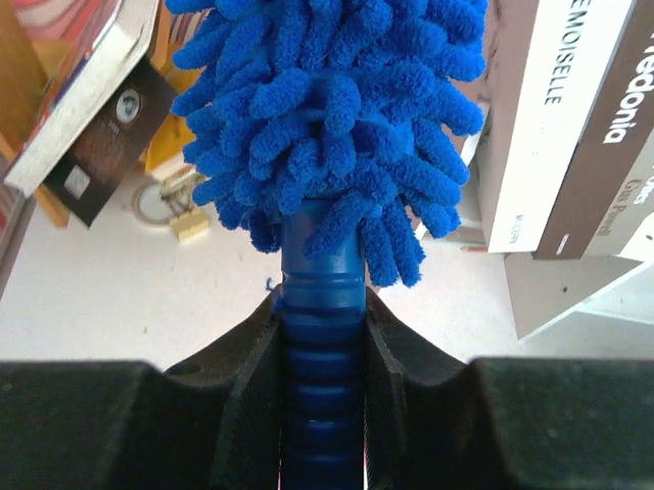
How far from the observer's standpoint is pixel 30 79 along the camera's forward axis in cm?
50.9

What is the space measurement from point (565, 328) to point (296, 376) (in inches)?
26.50

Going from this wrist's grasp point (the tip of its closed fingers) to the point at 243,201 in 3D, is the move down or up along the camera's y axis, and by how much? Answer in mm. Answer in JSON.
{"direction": "up", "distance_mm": 29}

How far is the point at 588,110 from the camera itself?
0.246 meters

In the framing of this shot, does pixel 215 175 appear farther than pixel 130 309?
No

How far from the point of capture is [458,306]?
0.632 m

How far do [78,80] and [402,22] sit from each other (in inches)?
14.56

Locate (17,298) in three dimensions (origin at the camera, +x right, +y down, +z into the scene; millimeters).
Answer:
(-405, 71, 520)

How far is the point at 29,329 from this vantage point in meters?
0.502

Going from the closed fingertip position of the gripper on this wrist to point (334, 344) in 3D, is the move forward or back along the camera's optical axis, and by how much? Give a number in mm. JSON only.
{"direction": "back", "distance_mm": 42}

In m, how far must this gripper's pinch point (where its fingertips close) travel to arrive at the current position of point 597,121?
0.222

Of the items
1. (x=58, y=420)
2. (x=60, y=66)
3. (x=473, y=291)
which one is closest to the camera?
(x=58, y=420)

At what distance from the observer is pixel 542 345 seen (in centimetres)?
61.9

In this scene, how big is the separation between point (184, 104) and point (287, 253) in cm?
5.5

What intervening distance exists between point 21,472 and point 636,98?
1.021 feet

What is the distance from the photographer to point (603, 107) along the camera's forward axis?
243 millimetres

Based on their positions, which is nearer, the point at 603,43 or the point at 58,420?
the point at 58,420

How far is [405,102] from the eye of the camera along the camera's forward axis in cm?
9.8

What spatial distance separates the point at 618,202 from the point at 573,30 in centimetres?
18.0

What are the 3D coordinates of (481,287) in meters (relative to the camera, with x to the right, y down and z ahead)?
(0.255, 0.071, 0.660)

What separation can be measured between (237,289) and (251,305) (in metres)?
0.033

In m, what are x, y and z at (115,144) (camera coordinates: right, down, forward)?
(-0.227, -0.108, 0.429)

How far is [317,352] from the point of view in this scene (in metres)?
0.107

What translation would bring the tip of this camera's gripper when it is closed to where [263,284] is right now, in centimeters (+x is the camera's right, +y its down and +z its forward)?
(-9.3, 4.1, 44.4)

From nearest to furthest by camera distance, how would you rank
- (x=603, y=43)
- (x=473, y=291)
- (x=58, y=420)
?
(x=58, y=420) < (x=603, y=43) < (x=473, y=291)

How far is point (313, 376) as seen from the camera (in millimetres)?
107
